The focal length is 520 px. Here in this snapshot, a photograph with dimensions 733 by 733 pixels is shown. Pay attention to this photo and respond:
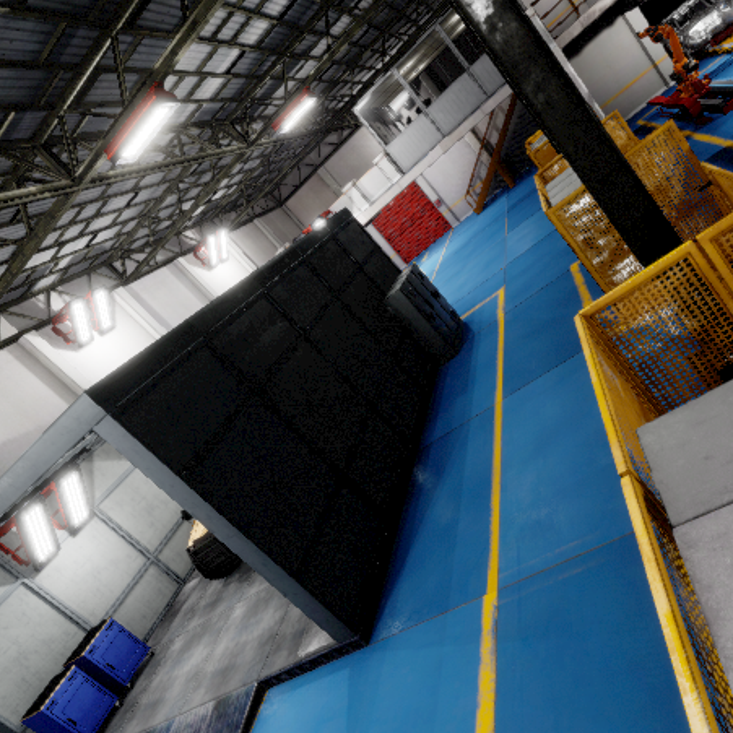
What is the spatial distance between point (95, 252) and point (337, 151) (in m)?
17.1

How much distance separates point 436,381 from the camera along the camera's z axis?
12.4 metres

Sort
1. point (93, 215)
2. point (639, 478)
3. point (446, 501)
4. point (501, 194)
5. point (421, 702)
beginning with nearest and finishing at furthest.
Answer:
point (639, 478) → point (421, 702) → point (446, 501) → point (93, 215) → point (501, 194)

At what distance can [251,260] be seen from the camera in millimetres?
27770

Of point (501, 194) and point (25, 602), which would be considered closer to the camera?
point (25, 602)

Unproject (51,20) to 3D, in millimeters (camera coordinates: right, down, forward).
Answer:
(-4639, -5176, 7973)

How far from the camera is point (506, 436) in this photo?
8.10 m

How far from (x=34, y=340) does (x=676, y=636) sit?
1858cm

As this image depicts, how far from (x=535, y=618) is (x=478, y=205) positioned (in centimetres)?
2618

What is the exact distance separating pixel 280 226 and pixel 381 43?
12581 mm

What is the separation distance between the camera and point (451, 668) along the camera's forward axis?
5457 mm

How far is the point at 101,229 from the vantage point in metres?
17.2

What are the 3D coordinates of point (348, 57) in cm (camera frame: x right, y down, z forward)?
(-64, -1271, 2090)

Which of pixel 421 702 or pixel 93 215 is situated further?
pixel 93 215

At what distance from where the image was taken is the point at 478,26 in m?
4.65

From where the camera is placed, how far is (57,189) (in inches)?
400

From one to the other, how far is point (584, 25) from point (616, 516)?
669 inches

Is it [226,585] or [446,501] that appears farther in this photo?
[226,585]

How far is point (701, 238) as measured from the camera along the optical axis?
3561mm

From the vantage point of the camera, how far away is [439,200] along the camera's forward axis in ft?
101

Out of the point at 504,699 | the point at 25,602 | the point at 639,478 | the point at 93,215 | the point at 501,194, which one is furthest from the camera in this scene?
the point at 501,194

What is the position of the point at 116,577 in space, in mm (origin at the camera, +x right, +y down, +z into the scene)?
(-5687, 4838, 12869)

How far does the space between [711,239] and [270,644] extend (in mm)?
7944
